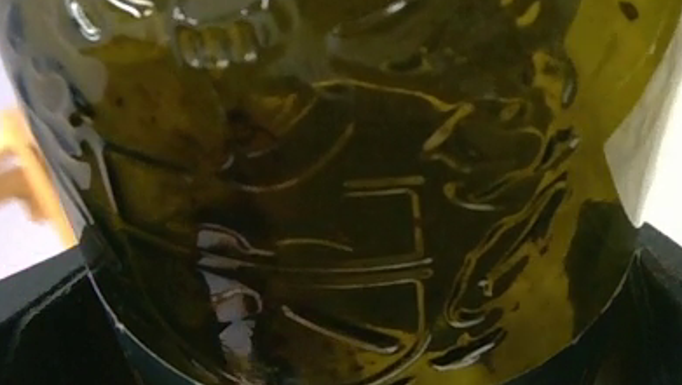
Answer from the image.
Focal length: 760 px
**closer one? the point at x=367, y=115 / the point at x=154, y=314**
The point at x=367, y=115.

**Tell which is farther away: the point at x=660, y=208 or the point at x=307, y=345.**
The point at x=660, y=208.

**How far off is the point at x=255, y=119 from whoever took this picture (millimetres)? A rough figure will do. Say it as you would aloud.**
Sixty-three millimetres.

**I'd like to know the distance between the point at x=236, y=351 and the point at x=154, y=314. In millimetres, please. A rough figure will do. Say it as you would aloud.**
Ten millimetres.

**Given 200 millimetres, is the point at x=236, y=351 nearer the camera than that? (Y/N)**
Y.

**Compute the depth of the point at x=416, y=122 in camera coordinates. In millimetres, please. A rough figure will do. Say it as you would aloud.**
Sixty-two millimetres.

